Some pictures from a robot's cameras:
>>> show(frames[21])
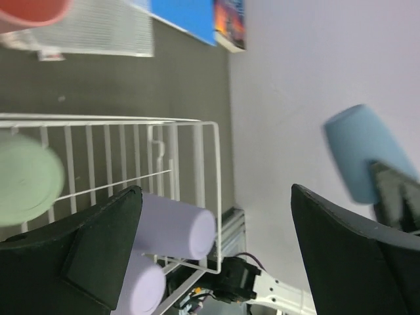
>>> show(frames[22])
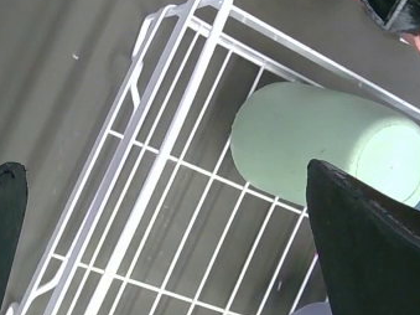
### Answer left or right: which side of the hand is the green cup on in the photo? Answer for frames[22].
right

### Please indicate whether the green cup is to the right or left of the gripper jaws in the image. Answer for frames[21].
left

